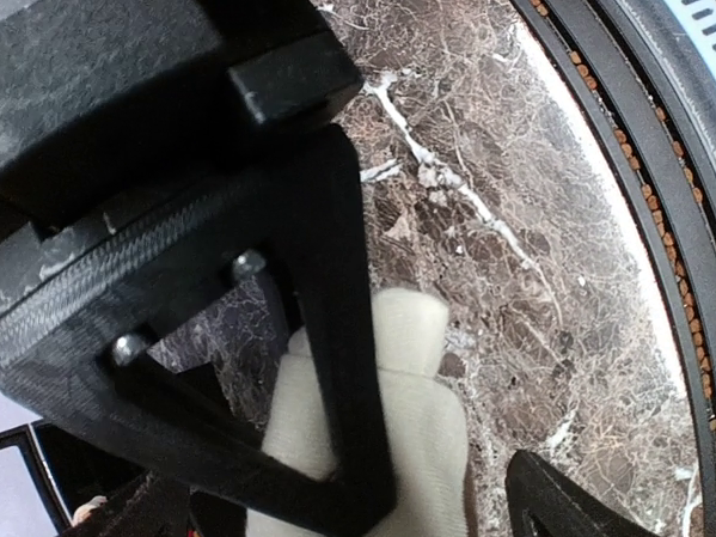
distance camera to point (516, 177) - 8in
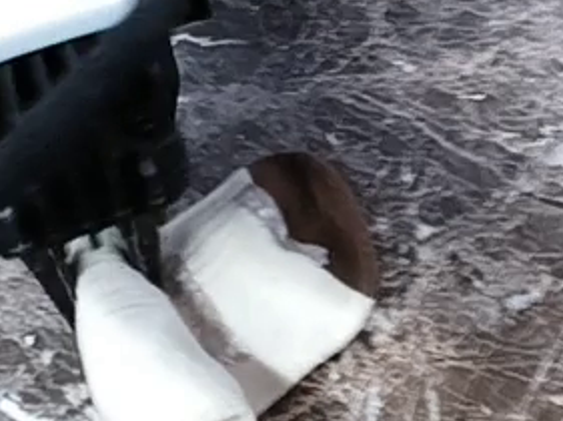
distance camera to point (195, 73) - 11in
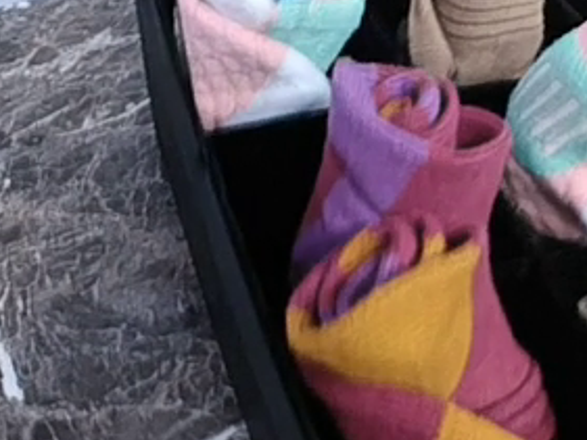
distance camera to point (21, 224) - 11in
